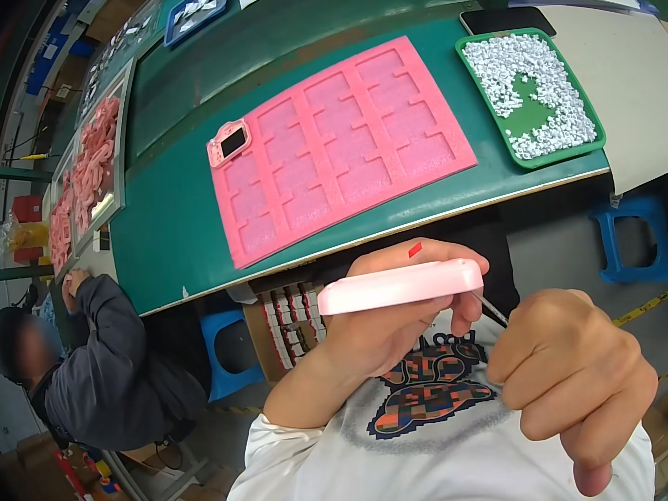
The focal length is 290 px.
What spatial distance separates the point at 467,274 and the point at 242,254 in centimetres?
35.9

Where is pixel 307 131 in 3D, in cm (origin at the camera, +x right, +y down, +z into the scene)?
(-4.2, -16.9, 38.4)

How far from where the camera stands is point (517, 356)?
0.346 ft

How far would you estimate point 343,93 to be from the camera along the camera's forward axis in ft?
1.20

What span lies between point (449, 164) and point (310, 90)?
0.23 meters

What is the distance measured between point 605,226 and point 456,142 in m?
0.94

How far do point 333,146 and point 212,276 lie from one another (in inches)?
11.75

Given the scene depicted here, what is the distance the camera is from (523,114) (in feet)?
0.95

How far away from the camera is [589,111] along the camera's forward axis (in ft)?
0.79

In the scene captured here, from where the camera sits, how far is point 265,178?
408 mm

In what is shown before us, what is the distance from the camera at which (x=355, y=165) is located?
365 millimetres

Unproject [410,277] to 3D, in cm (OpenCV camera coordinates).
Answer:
(3.5, 1.2, 12.7)

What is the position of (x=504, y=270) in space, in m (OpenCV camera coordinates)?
(0.341, 0.040, 0.506)

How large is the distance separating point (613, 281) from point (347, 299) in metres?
1.27

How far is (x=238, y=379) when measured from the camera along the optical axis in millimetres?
996

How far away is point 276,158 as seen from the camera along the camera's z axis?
15.85 inches

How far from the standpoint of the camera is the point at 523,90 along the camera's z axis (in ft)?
0.95

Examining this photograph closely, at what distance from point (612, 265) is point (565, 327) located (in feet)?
3.74
